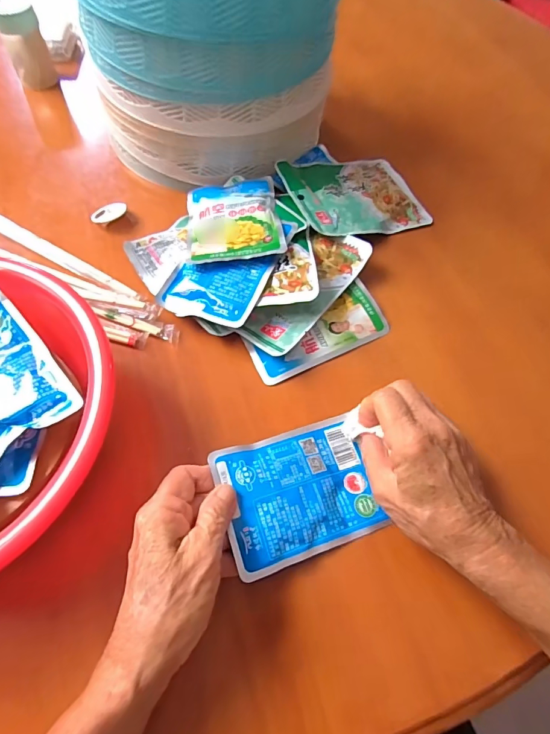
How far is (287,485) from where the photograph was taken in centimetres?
29.9

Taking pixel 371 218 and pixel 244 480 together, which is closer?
pixel 244 480

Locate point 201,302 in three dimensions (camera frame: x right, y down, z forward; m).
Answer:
(-0.062, -0.055, 0.355)

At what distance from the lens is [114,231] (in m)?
0.424

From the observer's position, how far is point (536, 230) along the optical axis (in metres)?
0.463

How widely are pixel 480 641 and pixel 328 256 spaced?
32.0 cm

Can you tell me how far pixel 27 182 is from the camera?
17.77 inches

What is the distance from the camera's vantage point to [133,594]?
222 millimetres

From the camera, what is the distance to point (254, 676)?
258 mm

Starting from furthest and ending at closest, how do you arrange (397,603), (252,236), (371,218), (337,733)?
(371,218) > (252,236) > (397,603) > (337,733)

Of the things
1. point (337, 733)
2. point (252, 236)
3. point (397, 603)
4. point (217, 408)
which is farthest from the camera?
point (252, 236)

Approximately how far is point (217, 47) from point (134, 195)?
6.59 inches

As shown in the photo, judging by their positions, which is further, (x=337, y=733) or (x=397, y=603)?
(x=397, y=603)

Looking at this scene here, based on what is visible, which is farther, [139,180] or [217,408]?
[139,180]

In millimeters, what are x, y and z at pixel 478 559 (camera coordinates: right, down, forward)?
(118, 111, 242)

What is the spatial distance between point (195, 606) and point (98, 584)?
0.102m

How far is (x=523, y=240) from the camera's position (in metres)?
0.450

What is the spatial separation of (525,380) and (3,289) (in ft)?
1.423

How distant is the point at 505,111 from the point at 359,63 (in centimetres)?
21.0

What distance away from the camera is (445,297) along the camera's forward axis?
1.311 ft

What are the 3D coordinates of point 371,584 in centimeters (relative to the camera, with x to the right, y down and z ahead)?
(6.6, 14.8, 28.6)

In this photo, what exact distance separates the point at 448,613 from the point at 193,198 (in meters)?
0.415

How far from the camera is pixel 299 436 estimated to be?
0.323 meters
